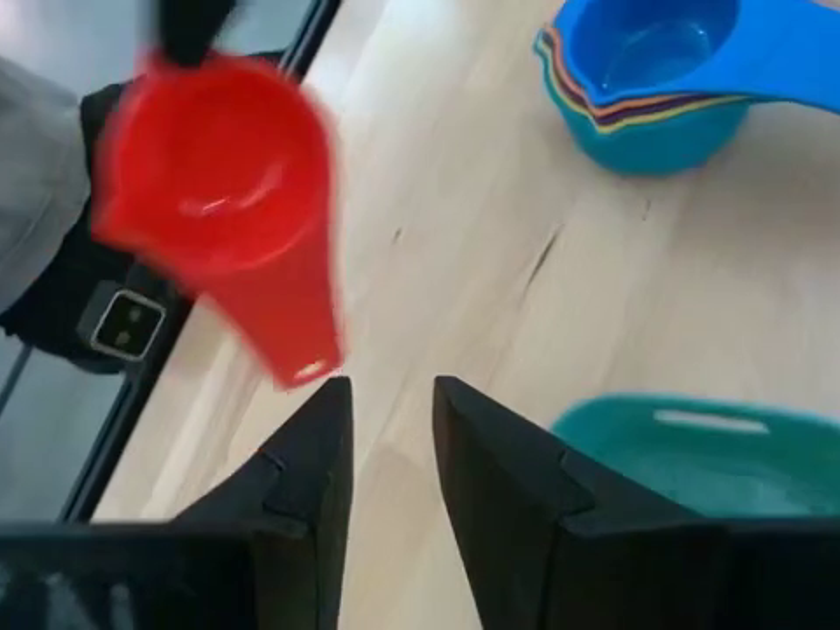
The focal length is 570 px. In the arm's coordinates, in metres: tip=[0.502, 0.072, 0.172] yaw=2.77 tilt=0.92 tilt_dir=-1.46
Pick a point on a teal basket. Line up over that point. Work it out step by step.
Teal basket: at (741, 461)
Spot straight below the gripper: (575, 497)
Gap right in the picture ≈ 0.064 m
Gap up in the picture ≈ 0.009 m
Picture right, in the arm's axes = (cos(yaw), sin(yaw)) = (cos(2.77), sin(2.77)) = (-0.932, 0.363)
Picture up, in the arm's axes = (-sin(yaw), cos(yaw)) = (-0.363, -0.932)
Move = gap right · picture right + gap up · picture up = 0.064 · (-0.932, 0.363) + 0.009 · (-0.363, -0.932) = (-0.063, 0.015) m
Target = tip + move = (0.502, 0.072) + (-0.063, 0.015) = (0.439, 0.087) m
Distance to move = √((-0.063)² + 0.015²) = 0.065 m
Lined up to begin with (within 0.02 m)? 0.065 ≥ 0.02, so no
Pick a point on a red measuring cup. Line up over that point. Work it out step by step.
Red measuring cup: at (216, 154)
Spot straight below the gripper: (575, 497)
Gap right in the picture ≈ -0.046 m
Gap up in the picture ≈ 0.074 m
Picture right, in the arm's axes = (cos(yaw), sin(yaw)) = (cos(2.77), sin(2.77)) = (-0.932, 0.363)
Picture up, in the arm's axes = (-sin(yaw), cos(yaw)) = (-0.363, -0.932)
Move = gap right · picture right + gap up · picture up = -0.046 · (-0.932, 0.363) + 0.074 · (-0.363, -0.932) = (0.016, -0.086) m
Target = tip + move = (0.502, 0.072) + (0.016, -0.086) = (0.518, -0.014) m
Distance to move = √(0.016² + (-0.086)²) = 0.087 m
Lined up to begin with (within 0.02 m)? 0.087 ≥ 0.02, so no
